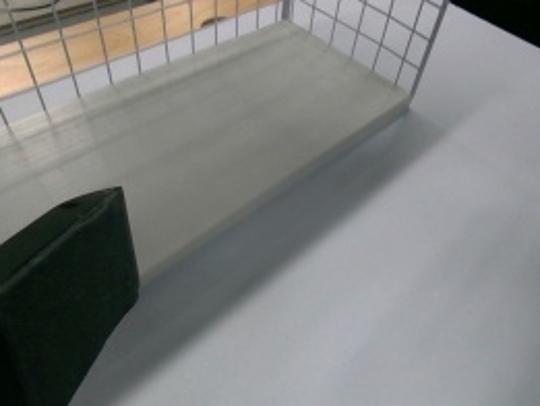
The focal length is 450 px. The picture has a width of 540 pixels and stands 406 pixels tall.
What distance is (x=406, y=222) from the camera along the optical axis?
0.298 m

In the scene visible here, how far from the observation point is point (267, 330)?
0.240 m

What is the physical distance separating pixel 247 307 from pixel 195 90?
18.2 centimetres

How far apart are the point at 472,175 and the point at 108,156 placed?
26.2cm

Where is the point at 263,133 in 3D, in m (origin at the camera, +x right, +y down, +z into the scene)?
(-0.004, -0.049, 0.323)

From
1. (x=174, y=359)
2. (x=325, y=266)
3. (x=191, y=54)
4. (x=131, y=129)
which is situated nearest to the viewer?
(x=174, y=359)

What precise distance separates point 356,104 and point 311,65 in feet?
0.206

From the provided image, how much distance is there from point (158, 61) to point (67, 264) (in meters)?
0.350

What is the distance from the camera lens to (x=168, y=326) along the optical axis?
0.780ft

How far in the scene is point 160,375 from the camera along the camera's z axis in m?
0.221

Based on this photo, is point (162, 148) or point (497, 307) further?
point (162, 148)

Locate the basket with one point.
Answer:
[369,21]

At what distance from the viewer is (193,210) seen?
10.70 inches

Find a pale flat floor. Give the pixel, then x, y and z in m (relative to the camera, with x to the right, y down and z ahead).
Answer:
[185,127], at (-0.058, -0.052, 0.321)

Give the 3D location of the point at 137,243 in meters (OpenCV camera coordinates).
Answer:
(-0.072, 0.022, 0.253)

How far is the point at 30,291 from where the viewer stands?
67 millimetres

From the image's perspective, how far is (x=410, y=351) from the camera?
236mm

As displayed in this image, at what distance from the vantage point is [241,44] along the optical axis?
40.3 centimetres

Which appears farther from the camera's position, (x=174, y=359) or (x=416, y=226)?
(x=416, y=226)
